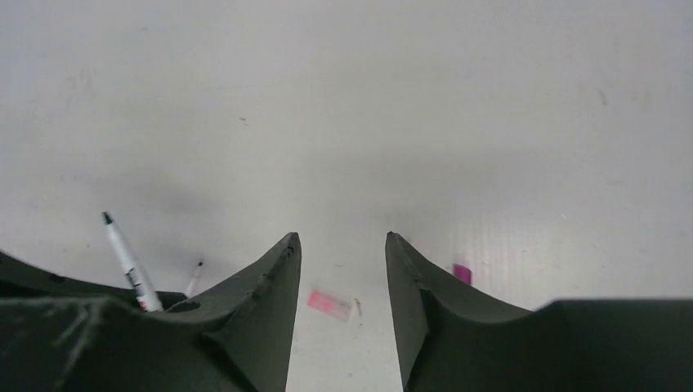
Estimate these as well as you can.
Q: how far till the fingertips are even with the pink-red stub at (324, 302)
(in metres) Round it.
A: 0.05 metres
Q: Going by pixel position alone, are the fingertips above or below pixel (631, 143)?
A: below
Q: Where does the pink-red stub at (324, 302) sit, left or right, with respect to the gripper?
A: left
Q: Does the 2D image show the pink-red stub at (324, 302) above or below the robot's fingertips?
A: below
